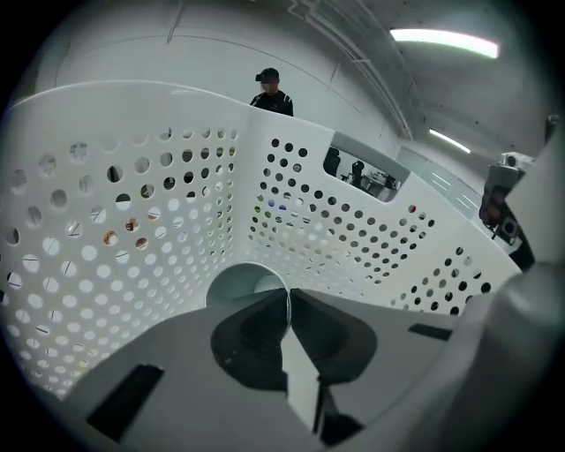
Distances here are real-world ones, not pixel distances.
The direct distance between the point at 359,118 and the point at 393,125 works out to 188.2 centimetres.
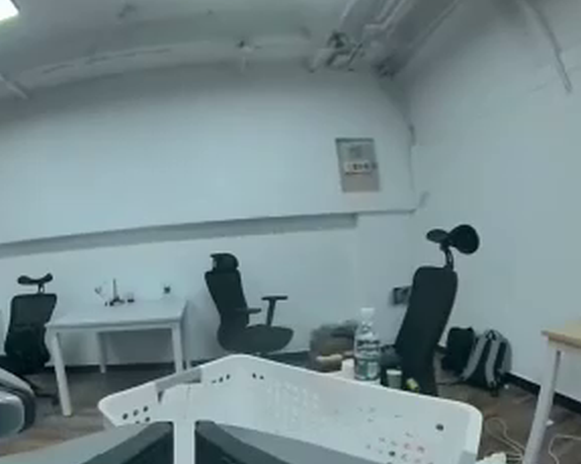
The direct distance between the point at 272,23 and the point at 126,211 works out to 226.7 centimetres.
